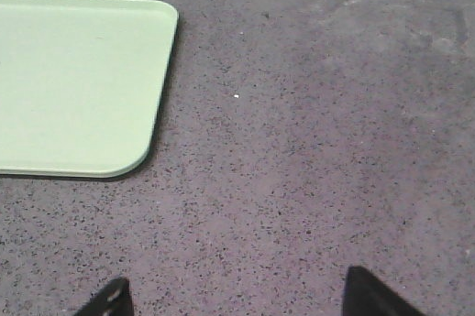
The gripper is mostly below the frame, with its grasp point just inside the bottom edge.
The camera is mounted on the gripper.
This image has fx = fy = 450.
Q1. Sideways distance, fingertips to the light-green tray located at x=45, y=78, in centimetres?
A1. About 19.0 centimetres to the left, I think.

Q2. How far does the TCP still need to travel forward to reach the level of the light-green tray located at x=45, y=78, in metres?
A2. 0.352 metres forward.

